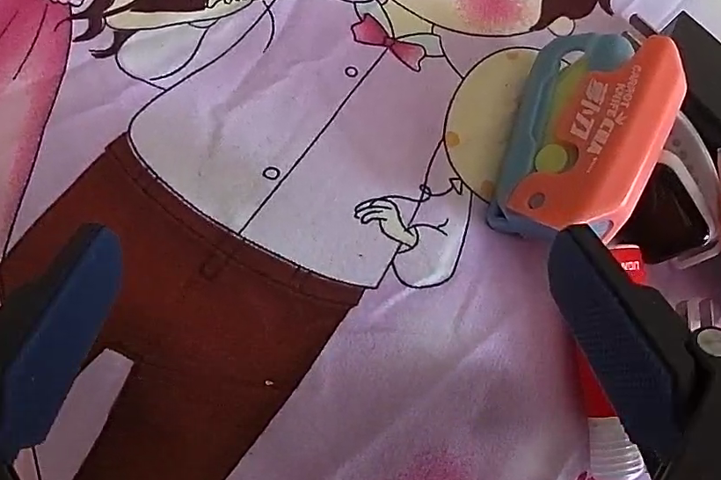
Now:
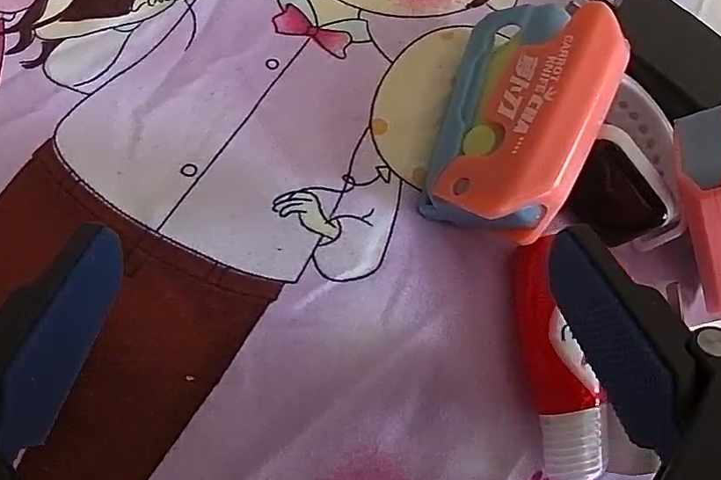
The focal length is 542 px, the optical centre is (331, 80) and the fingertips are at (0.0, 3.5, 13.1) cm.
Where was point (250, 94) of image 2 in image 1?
[329, 100]
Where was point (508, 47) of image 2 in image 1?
[573, 71]
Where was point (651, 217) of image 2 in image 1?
[691, 237]
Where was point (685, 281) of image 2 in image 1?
[715, 298]
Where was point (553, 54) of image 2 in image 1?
[622, 81]
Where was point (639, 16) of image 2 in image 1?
[687, 49]
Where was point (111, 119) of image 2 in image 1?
[189, 115]
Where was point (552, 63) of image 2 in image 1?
[622, 90]
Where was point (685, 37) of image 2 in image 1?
out of view
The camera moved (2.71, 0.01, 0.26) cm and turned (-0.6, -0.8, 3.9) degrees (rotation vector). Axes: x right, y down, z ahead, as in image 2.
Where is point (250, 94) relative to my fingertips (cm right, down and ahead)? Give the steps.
Match in image 1: (329, 100)
Lens distortion: small
Corrected for the turn = (329, 100) rotated by (0.6, 0.8, -3.9) degrees = (338, 94)
Parallax in x = 338 - 250 = 88 px
Pixels from centre = 338 - 331 = 7 px
Depth = (focal length · move right - pixels from centre · move ahead) / parallax = (542 · 2.71 - 7 · 0.26) / 88 = (1468.82 - 1.82) / 88 = 1467 / 88 = 16.7 cm
Right of the camera = (x - centre x) · depth / focal length = (250 - 331) · 16.7 / 542 = -2.5 cm
Down from the camera = (y - centre y) · depth / focal length = (94 - 80) · 16.7 / 542 = 0.4 cm
Offset = (right, down, depth) - fingertips = (-2.5, 0.4, 16.7) - (0.0, 3.5, 13.1) = (-2.5, -3.1, 3.6) cm
If I closed now, would that point be between the fingertips? no
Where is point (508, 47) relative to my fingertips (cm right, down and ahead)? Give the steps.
Match in image 1: (573, 71)
Lens distortion: too large to triangulate
Estimated depth ≈ 15.7 cm
Right of the camera ≈ 5.3 cm
Down from the camera ≈ -1.0 cm
Offset = (right, down, depth) - fingertips = (5.3, -1.0, 15.7) - (0.0, 3.5, 13.1) = (5.3, -4.5, 2.6) cm
If I closed now, would that point be between the fingertips? no
